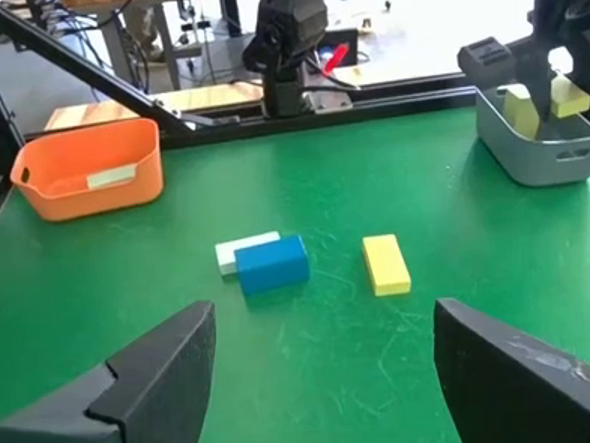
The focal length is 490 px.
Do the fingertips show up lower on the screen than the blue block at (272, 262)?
Yes.
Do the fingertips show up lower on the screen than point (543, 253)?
Yes.
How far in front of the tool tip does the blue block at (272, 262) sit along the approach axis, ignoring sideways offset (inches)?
The blue block at (272, 262): 11 inches.
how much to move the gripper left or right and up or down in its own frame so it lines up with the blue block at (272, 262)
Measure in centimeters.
Move the gripper 2 centimeters to the left and 10 centimeters down.
